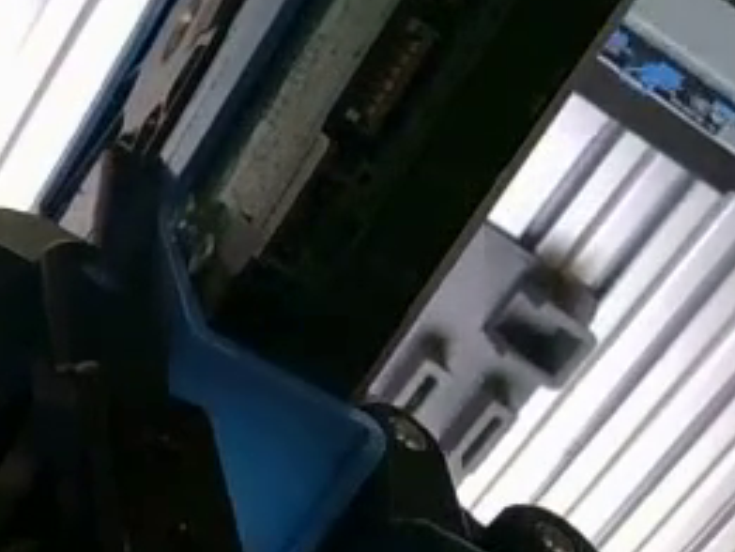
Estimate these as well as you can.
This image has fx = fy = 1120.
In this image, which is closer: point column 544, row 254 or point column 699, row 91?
point column 699, row 91

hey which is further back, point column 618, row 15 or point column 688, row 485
point column 688, row 485

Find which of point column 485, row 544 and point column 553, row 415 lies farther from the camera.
point column 553, row 415

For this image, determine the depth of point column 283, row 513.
about 12.6 cm

